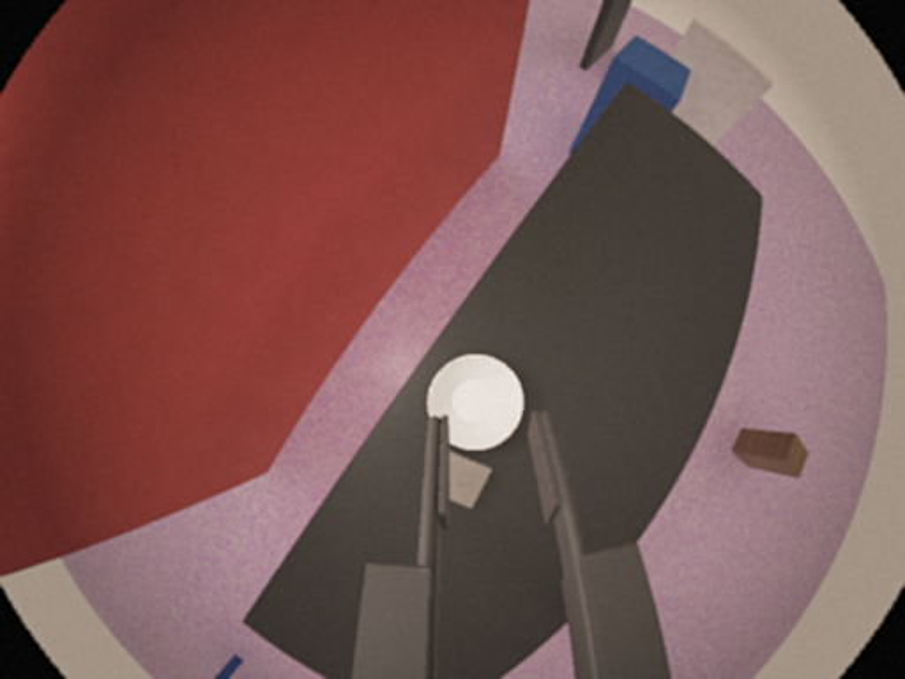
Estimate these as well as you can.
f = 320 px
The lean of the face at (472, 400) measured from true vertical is 90°.
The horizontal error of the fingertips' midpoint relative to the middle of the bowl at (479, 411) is 2.4 cm.
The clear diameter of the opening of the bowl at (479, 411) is 13.4 cm.
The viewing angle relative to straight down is 8°.
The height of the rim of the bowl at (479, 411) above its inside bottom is 4.7 cm.
